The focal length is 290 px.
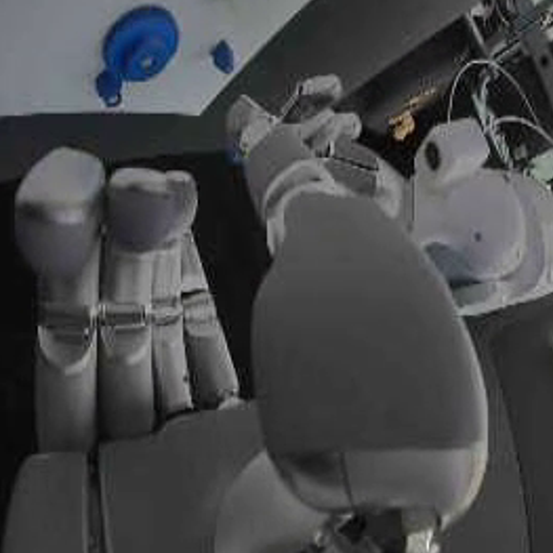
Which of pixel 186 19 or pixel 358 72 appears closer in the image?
pixel 186 19

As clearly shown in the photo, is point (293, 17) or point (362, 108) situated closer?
point (293, 17)

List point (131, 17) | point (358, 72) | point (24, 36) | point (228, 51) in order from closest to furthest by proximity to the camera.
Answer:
point (24, 36) → point (131, 17) → point (228, 51) → point (358, 72)

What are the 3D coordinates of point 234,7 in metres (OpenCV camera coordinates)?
(-0.031, -0.181, 0.192)

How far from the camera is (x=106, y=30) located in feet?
0.456

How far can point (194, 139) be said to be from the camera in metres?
0.411

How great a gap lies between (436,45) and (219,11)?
4.195 feet

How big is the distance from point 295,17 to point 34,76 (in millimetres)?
255

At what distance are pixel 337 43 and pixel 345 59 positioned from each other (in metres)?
0.080

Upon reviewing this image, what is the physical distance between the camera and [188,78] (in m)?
0.250

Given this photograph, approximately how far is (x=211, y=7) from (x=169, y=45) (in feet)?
0.146

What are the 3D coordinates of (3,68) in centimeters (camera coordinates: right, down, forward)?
(-17.1, -10.2, 10.2)

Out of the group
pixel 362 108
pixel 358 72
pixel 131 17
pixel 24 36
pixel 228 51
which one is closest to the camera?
pixel 24 36

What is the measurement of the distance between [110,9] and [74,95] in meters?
0.075

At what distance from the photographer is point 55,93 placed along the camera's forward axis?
154 mm

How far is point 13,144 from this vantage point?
0.546 ft

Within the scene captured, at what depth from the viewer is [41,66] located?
0.410ft

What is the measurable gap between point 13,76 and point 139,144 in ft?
0.691

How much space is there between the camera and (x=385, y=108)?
1.293m

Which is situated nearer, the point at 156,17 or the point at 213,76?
the point at 156,17

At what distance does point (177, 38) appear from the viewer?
177 millimetres

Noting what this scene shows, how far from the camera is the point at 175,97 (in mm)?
269

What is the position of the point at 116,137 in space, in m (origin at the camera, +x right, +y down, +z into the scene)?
(-0.184, -0.127, 0.275)
